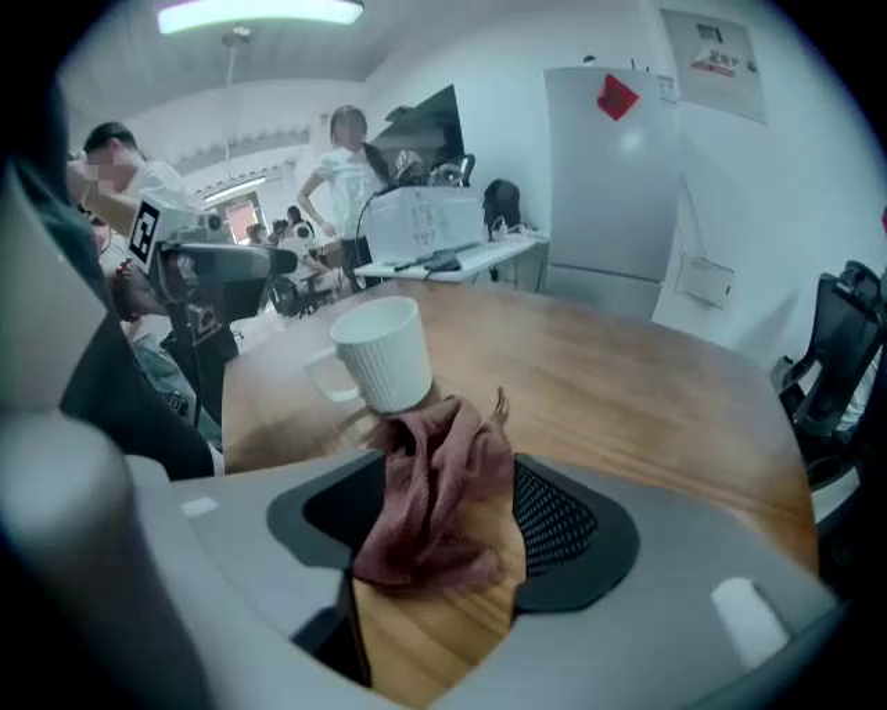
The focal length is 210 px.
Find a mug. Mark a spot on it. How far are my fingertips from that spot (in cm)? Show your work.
Where the fingertips would meet: at (433, 449), depth ≈ 10.7 cm
Mug: at (385, 355), depth ≈ 18.9 cm
Ahead = object depth − fingertip depth = 18.9 − 10.7 = 8.2 cm
Right of the fingertips ≈ -4.9 cm
Down from the fingertips ≈ -4.9 cm
Total distance = √(ahead² + right² + down²) = √(8.2² + (-4.9)² + (-4.9)²) = 10.7 cm
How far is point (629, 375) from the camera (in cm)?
21.2
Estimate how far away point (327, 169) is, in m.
0.752
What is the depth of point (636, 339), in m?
0.265
